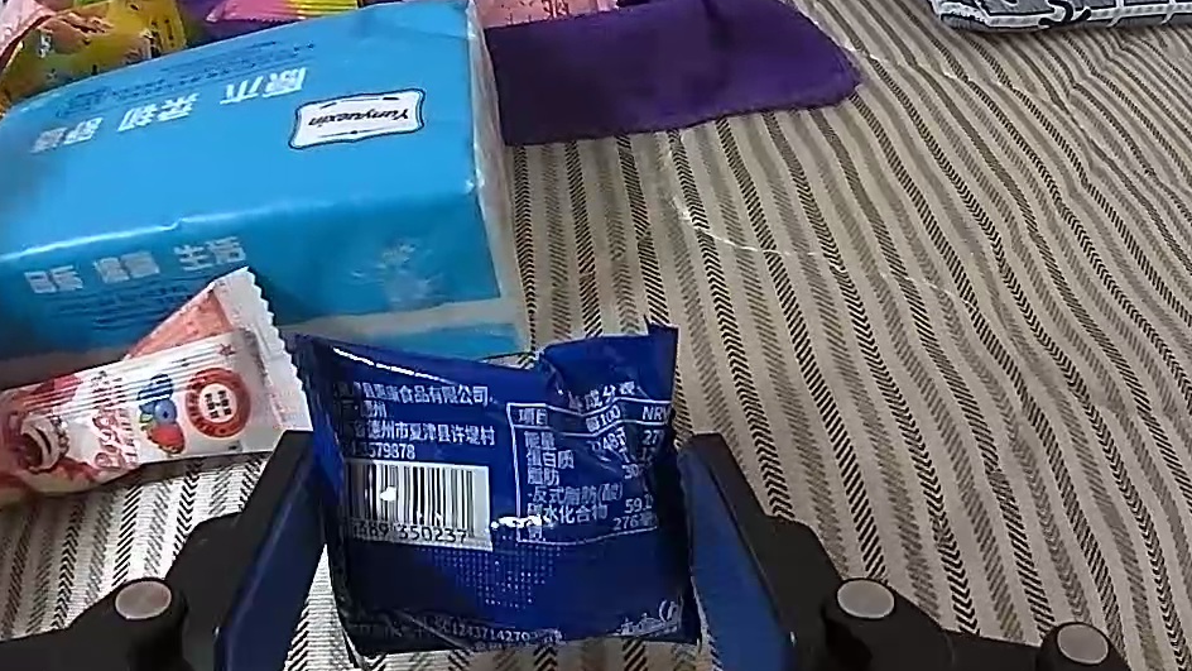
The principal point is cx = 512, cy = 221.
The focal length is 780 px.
Question: Assuming the axes x right, y down, z forward, what is the location of the tissue pack in inches relative to the camera?
Answer: (-2.1, -0.4, 5.8)

